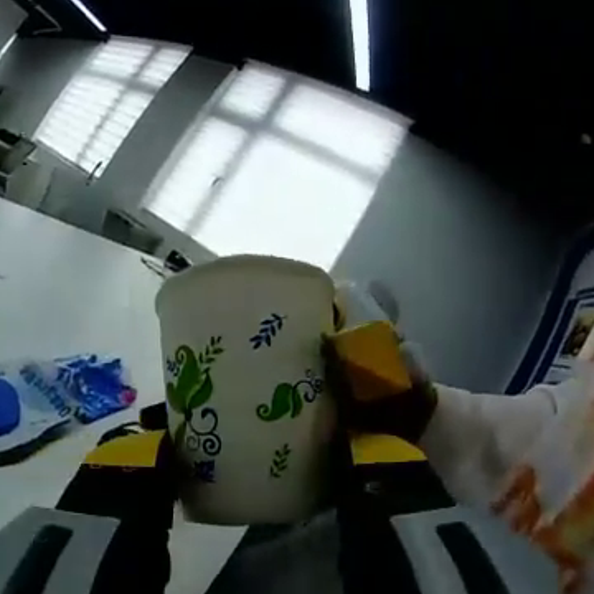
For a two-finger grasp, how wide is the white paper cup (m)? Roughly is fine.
0.05 meters
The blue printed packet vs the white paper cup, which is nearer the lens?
The white paper cup
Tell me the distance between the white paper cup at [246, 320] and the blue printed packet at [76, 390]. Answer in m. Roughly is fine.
0.36 meters
